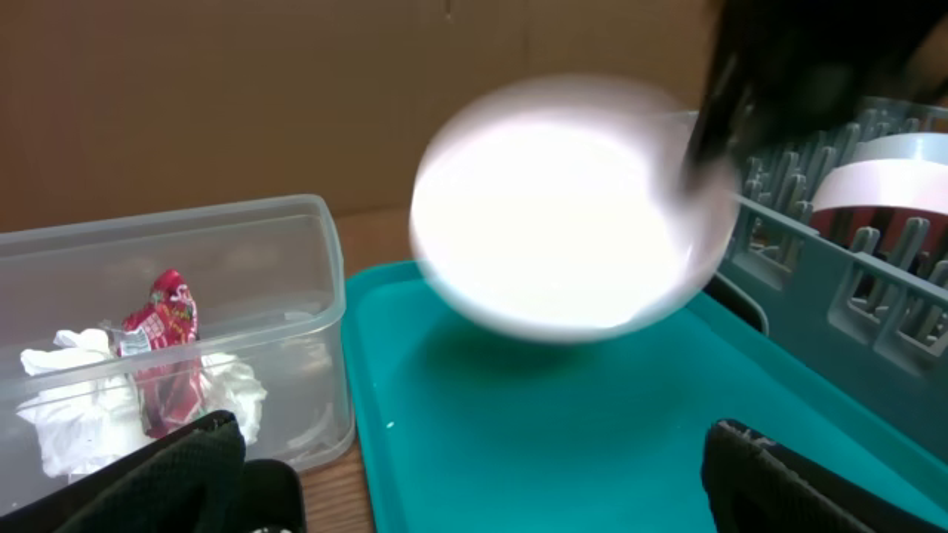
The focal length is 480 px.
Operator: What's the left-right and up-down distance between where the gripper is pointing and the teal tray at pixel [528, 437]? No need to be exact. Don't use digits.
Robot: right: thirty-four millimetres, down: one hundred fifty-eight millimetres
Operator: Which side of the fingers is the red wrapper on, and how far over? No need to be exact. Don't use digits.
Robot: left: two hundred nineteen millimetres
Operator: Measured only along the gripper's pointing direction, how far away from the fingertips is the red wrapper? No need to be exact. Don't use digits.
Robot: two hundred eight millimetres
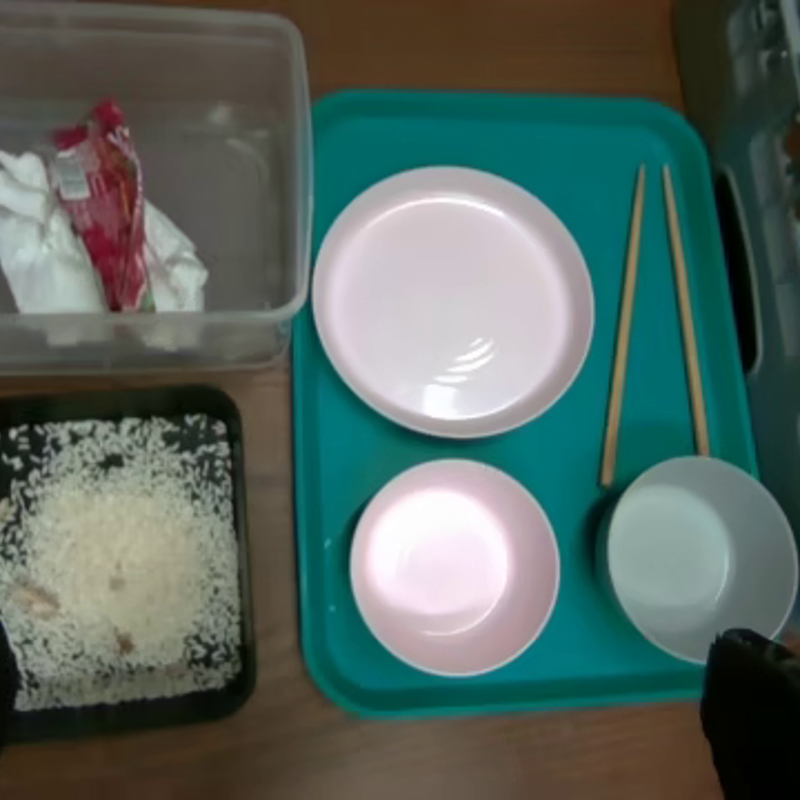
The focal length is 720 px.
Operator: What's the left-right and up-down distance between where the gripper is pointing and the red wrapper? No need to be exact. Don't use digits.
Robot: left: one hundred sixty-three millimetres, up: nine millimetres
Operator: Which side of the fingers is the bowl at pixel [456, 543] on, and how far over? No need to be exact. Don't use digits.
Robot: right: fifty-nine millimetres
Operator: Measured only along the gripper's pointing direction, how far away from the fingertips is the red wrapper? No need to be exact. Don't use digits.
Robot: three hundred eighty-eight millimetres
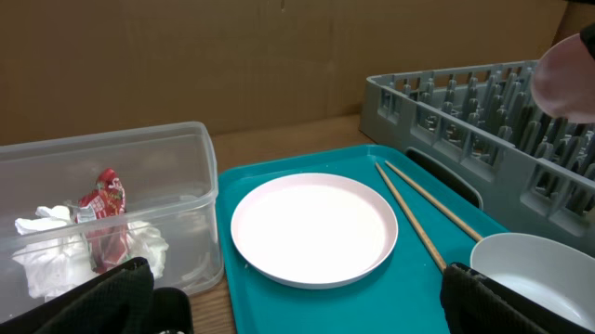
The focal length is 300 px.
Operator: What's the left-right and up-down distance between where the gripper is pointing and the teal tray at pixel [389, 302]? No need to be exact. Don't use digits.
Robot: right: eighty-three millimetres, down: one hundred sixty millimetres
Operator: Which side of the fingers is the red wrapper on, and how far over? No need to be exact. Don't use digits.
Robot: left: two hundred seventeen millimetres
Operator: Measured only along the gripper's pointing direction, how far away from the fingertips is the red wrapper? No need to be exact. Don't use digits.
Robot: two hundred eight millimetres
